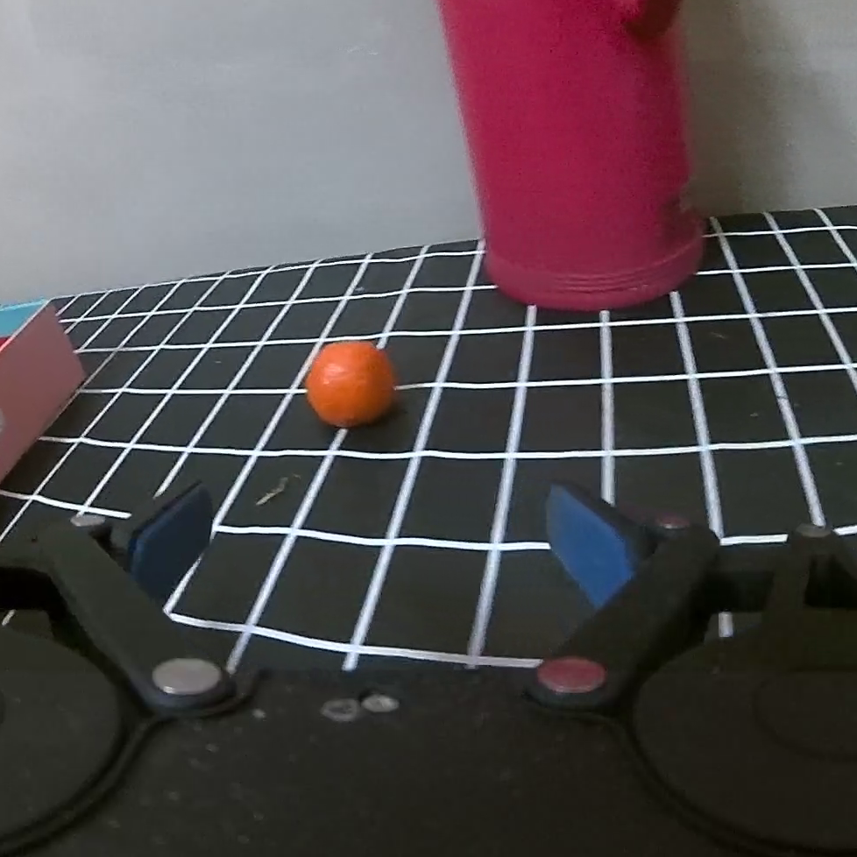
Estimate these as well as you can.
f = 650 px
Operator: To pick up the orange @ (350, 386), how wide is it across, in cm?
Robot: 3.9cm.
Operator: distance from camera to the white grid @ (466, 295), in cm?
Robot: 37.2cm.
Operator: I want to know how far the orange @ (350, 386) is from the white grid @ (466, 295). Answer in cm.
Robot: 12.2cm.
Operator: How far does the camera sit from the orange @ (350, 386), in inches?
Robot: 10.9in.
